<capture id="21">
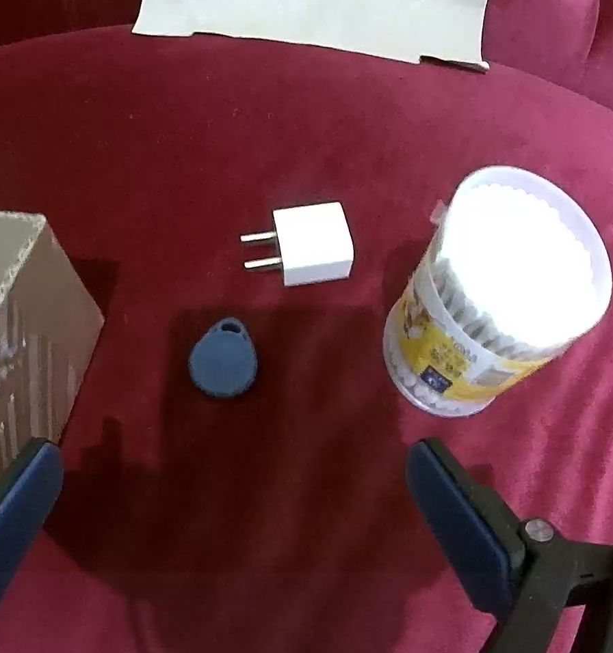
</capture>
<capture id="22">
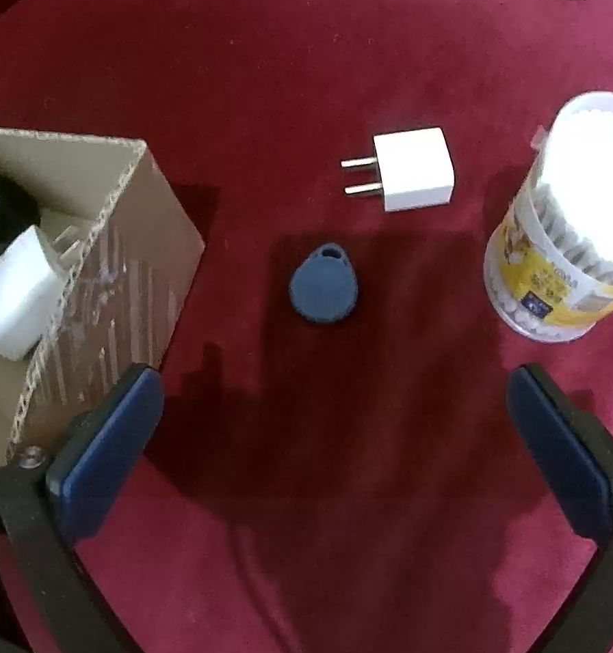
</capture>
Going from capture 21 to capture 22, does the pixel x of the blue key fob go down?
No.
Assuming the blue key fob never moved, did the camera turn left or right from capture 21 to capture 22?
Left.
